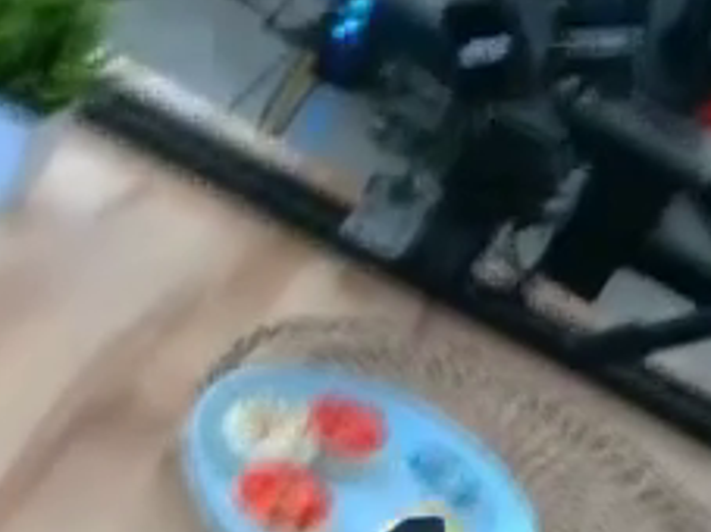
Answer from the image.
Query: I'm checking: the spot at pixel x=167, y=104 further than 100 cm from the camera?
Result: no
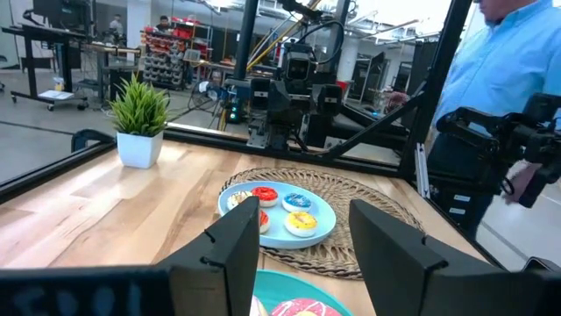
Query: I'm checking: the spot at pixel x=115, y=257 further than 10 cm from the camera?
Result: yes
